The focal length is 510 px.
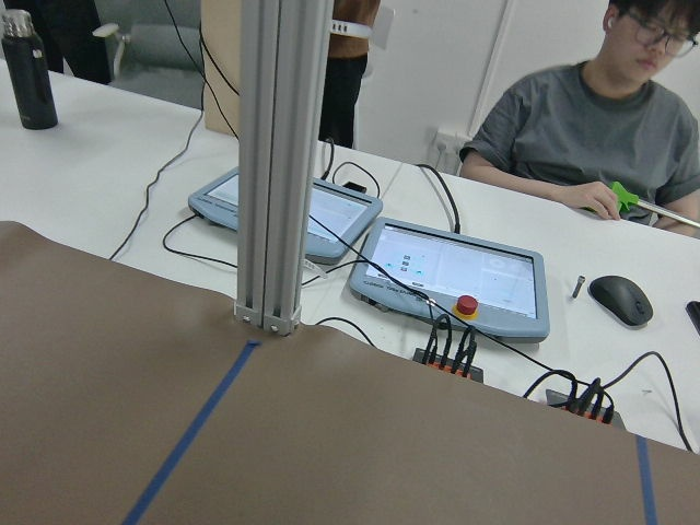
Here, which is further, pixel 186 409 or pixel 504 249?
pixel 504 249

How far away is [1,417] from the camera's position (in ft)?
1.411

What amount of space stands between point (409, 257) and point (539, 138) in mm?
597

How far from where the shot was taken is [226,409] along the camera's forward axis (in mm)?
466

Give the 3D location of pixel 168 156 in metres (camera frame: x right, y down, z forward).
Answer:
(-0.379, -0.216, 1.051)

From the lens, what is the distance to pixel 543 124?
1204 mm

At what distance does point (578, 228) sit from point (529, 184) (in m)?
0.184

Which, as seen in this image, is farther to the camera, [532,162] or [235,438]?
[532,162]

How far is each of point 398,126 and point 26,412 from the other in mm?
2148

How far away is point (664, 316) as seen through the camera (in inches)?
32.82

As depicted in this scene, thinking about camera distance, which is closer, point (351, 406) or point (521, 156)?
point (351, 406)

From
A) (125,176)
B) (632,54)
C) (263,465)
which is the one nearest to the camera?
(263,465)

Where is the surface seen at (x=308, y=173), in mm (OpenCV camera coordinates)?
(-37, -77, 445)

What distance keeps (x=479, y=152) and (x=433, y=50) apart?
3.549ft

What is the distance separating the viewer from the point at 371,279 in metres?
0.764

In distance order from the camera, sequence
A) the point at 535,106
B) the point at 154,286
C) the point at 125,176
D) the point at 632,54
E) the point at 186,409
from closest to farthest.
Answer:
the point at 186,409, the point at 154,286, the point at 125,176, the point at 632,54, the point at 535,106

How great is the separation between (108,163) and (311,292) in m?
0.537

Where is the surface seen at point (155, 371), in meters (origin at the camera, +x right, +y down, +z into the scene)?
(-0.189, 0.107, 0.490)

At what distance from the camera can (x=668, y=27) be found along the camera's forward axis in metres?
0.973

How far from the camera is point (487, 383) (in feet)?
2.194

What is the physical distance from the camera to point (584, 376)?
702 millimetres

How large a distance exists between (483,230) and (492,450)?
0.571 meters

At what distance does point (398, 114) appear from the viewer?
7.714 ft
